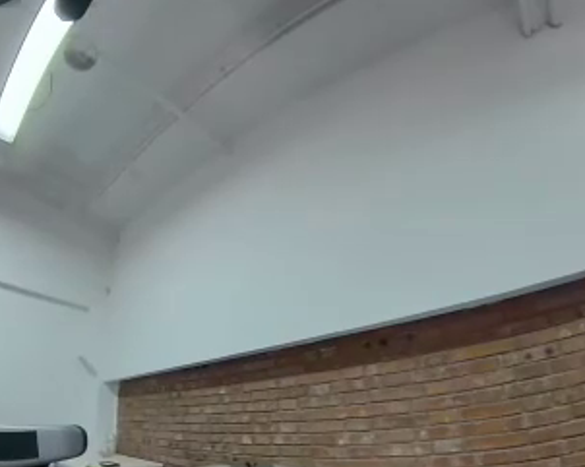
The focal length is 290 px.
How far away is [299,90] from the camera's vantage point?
2286mm

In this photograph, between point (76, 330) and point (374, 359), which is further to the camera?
point (76, 330)

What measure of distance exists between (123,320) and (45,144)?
6.094 feet

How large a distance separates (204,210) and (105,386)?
196.8 centimetres

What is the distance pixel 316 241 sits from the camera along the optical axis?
5.185 feet

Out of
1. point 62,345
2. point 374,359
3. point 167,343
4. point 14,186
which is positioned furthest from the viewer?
point 14,186

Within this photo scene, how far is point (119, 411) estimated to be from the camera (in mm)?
2098

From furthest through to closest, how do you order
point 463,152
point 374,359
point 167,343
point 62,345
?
point 62,345, point 167,343, point 463,152, point 374,359

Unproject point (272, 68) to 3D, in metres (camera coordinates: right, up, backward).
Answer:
(-0.121, 1.214, -2.143)

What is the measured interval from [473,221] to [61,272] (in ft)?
11.031

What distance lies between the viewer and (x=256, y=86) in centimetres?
223.1

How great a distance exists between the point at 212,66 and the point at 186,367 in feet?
7.110

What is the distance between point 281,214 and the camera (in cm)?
181.8

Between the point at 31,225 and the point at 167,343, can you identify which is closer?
the point at 167,343

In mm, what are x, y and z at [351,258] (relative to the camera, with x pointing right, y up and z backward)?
(285, -115, -1424)

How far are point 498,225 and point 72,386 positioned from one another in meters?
3.329

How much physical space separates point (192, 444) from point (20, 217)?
2.797 meters

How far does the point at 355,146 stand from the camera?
176.4cm

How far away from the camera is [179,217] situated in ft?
8.271

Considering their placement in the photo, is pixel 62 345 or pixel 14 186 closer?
pixel 62 345

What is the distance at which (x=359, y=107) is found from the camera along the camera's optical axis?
6.261ft

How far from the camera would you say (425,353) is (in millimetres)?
1155

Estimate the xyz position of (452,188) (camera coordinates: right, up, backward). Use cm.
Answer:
(72.4, 22.8, -132.5)
